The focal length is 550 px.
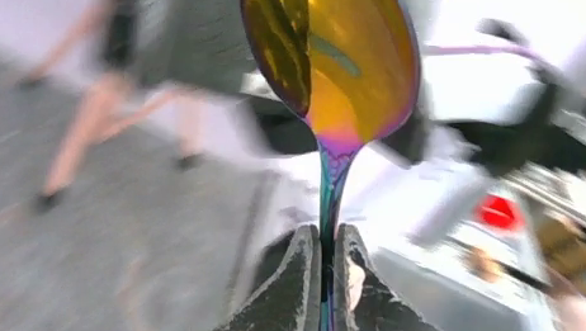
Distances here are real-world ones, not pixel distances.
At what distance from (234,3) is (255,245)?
583 millimetres

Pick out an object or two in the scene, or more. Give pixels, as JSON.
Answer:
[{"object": "spoon", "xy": [330, 18]}]

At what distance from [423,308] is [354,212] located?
0.193 meters

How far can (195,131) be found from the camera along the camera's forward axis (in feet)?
2.849

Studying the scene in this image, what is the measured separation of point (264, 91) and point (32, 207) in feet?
1.681

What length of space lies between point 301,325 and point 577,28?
2.461ft

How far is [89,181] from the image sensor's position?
713 millimetres

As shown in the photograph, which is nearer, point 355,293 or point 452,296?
point 355,293

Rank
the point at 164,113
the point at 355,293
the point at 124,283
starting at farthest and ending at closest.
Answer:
the point at 164,113
the point at 124,283
the point at 355,293

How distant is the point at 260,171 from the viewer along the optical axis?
35.16 inches

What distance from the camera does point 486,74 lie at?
1.404 feet

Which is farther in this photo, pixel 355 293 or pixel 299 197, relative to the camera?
pixel 299 197

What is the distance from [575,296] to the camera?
106.3 cm

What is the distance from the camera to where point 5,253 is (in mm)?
590

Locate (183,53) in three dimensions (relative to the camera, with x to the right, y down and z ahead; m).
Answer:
(-0.042, -0.043, 0.214)

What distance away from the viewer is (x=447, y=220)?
0.888m

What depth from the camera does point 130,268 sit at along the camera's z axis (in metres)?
0.649

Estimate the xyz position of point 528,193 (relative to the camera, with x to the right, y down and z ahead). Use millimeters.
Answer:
(584, 69, 1315)
